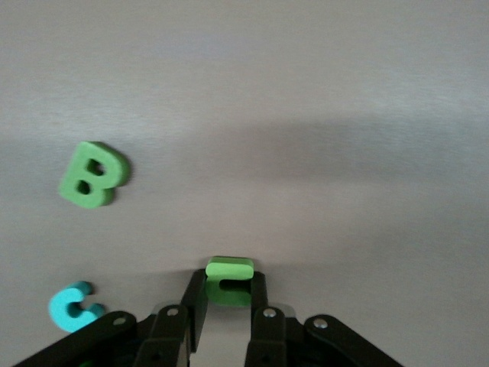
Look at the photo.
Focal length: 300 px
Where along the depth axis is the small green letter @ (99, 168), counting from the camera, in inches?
6 inches.
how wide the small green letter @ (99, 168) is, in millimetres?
Best guess: 25 millimetres.
